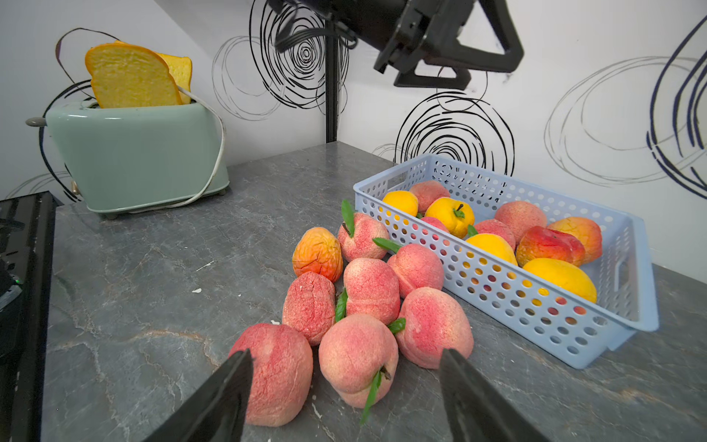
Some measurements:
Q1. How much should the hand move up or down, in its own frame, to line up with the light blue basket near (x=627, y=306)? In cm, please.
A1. down: 9.3 cm

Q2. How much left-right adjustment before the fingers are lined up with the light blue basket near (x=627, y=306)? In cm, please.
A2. right: 27.8 cm

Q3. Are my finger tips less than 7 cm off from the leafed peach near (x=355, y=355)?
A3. no

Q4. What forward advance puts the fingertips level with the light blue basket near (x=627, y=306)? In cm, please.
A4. 12.3 cm

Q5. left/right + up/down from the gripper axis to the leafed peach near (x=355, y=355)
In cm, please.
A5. right: 0.7 cm; down: 8.8 cm

